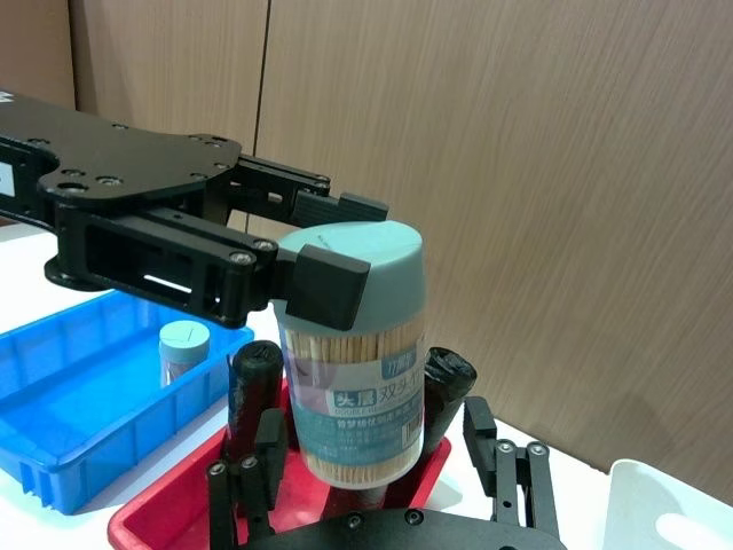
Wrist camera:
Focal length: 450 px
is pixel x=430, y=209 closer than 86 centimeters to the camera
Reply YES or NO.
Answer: YES.
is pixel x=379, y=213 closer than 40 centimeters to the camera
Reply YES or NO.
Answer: YES.
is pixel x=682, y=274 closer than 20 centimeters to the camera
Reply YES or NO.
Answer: NO.
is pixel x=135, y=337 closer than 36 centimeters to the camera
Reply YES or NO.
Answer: NO.
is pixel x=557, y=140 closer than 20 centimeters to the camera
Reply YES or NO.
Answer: NO.
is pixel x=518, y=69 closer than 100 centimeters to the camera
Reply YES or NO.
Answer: YES.
